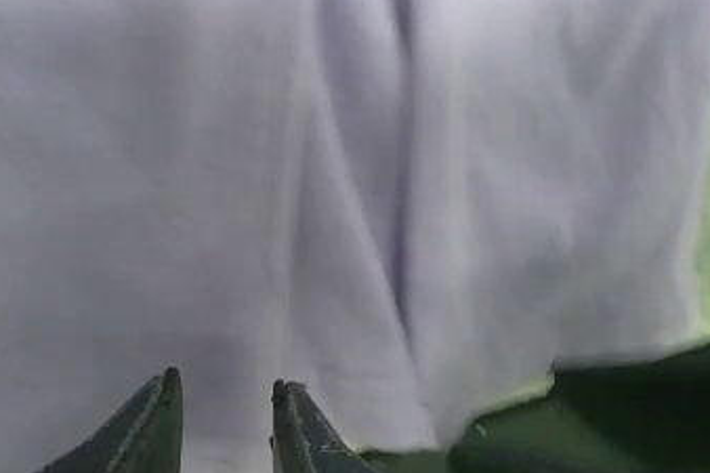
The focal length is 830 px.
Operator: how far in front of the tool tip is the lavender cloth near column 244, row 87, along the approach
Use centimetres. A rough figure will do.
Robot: Around 6 centimetres.
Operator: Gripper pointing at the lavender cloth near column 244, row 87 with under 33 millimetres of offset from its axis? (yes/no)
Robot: Yes.
